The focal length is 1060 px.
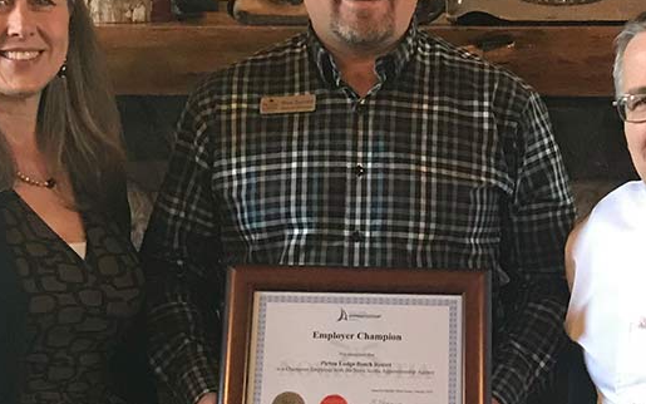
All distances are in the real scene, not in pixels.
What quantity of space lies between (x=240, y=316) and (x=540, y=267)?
20.8 inches

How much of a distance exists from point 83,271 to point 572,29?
38.6 inches

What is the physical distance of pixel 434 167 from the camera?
1.74 m

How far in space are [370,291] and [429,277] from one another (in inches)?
3.7

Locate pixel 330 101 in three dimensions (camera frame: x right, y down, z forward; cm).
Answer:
(1, -17, 178)

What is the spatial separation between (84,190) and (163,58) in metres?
0.37

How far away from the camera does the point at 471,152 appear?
1.76m

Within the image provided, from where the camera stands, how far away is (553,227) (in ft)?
5.90

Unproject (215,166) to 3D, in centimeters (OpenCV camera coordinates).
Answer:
(-18, -6, 182)

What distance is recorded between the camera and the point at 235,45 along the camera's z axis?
2.02 metres

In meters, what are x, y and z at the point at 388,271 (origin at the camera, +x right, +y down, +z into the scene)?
(0.10, 0.11, 1.64)

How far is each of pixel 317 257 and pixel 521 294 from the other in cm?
37

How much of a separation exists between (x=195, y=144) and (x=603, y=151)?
90 cm

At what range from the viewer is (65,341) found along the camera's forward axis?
5.43 ft

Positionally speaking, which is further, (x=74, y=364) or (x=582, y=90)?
(x=582, y=90)

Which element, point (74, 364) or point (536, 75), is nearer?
point (74, 364)

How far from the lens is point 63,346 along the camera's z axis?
1.66m

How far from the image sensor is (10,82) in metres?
1.66

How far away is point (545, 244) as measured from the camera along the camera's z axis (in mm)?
1810

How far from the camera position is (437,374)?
161 centimetres
